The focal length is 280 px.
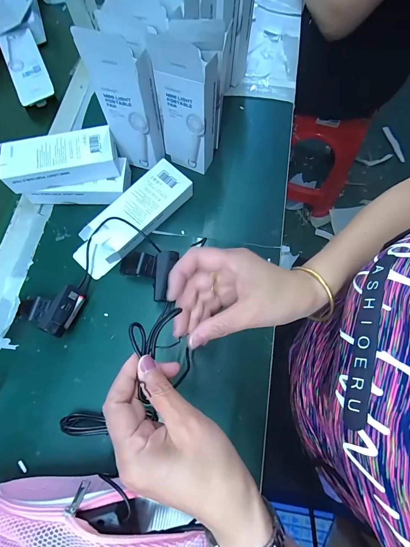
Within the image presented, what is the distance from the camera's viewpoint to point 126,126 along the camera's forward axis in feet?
1.350

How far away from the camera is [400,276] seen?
20.4 cm

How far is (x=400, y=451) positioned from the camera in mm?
161

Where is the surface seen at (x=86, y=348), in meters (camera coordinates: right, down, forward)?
(-0.169, 0.108, 0.394)

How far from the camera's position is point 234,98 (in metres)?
0.553

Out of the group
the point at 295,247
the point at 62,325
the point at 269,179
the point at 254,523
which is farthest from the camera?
the point at 295,247

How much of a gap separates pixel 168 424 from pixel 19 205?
453 millimetres

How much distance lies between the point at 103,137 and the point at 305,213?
107.4cm

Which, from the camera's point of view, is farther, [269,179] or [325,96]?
[325,96]

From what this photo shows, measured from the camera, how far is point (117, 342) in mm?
395

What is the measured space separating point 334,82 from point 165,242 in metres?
0.730

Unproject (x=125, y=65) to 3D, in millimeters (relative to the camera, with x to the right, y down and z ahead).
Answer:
(-93, -240, 327)

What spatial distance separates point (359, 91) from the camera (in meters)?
0.821

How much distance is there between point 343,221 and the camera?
1295 mm

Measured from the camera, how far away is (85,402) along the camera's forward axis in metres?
0.366

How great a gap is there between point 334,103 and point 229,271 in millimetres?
883

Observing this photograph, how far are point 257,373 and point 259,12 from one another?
0.765m

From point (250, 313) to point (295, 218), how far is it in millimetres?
1142

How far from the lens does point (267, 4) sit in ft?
2.127

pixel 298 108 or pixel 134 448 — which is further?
pixel 298 108

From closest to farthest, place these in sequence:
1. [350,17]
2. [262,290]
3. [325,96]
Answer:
[262,290] → [350,17] → [325,96]

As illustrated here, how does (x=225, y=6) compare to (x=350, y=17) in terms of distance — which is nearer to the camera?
(x=225, y=6)

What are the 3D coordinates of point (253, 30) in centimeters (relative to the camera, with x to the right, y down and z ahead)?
(10.2, -51.1, 59.9)
